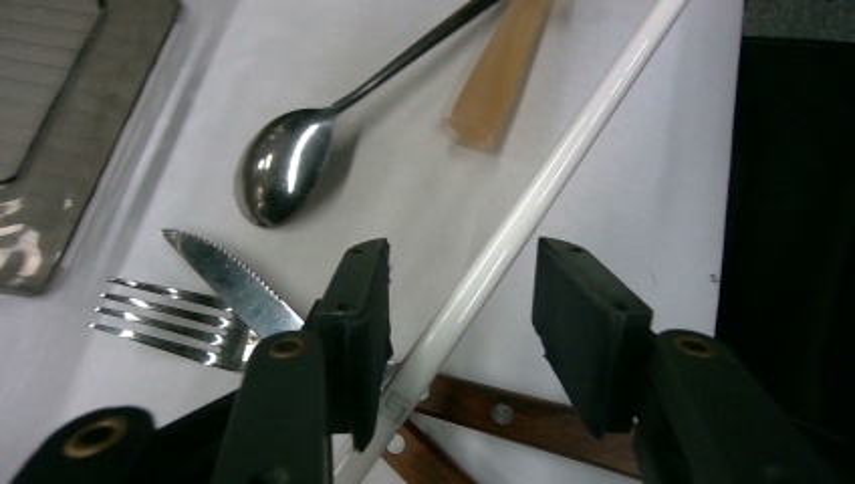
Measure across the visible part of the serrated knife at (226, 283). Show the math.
Physical span ≈ 1.4 cm
Endpoints: (217, 293), (244, 266)
Span in the image = √((244 - 217)² + (293 - 266)²) = 38 px
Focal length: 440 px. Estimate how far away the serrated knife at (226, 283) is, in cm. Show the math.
Depth = focal length × physical span / span in the image = 440 × 1.4 / 38 = 16.2 cm
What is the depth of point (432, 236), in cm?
16.4
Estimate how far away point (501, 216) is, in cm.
16.3
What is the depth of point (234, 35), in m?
0.201
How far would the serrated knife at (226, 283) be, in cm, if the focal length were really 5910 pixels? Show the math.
Depth = focal length × physical span / span in the image = 5910 × 1.4 / 38 = 217.7 cm
